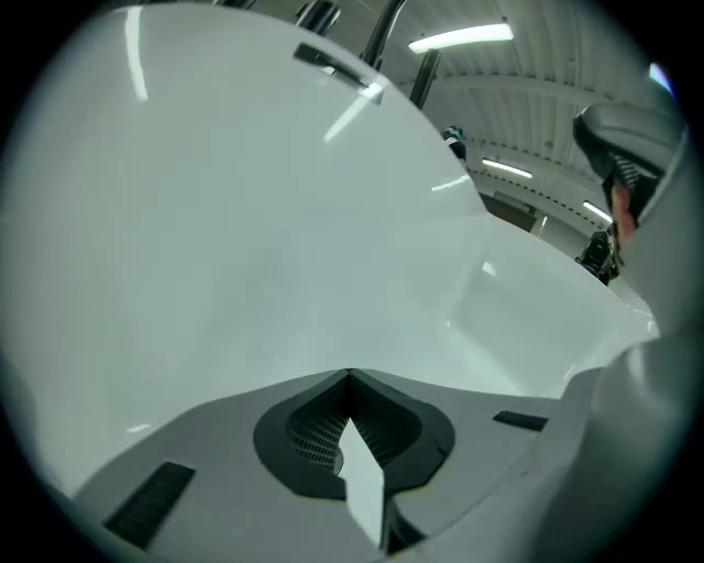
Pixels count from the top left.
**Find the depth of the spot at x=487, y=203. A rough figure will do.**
741mm.

